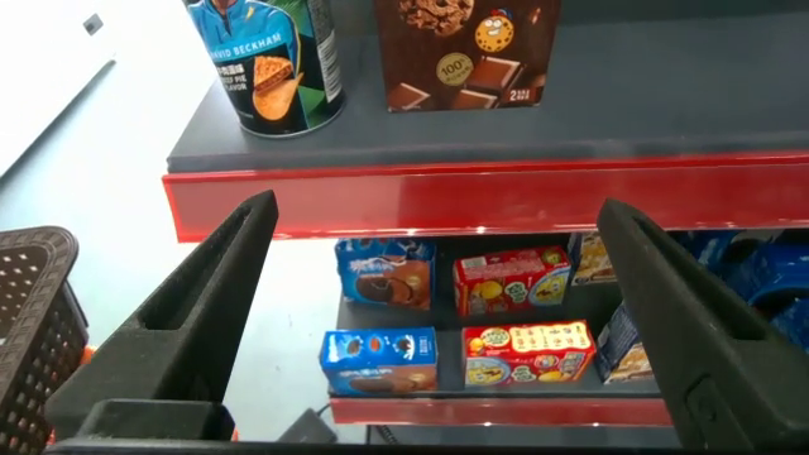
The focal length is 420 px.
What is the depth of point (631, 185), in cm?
20.7
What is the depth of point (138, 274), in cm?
133.4
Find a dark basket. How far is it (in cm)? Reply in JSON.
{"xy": [43, 322], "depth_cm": 24.1}
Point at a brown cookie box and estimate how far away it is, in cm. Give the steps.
Location: (456, 67)
Edges: (382, 55), (549, 55)
Size in pixels = 549 - 382 = 167 px
Real size ~ 8.3 cm
Depth = focal length * real size / size in pixels = 420 * 8.3 / 167 = 20.9 cm
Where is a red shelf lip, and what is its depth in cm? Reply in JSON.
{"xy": [728, 190], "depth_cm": 20.7}
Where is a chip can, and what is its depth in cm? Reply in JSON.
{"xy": [268, 37], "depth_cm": 18.9}
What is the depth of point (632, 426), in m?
0.521
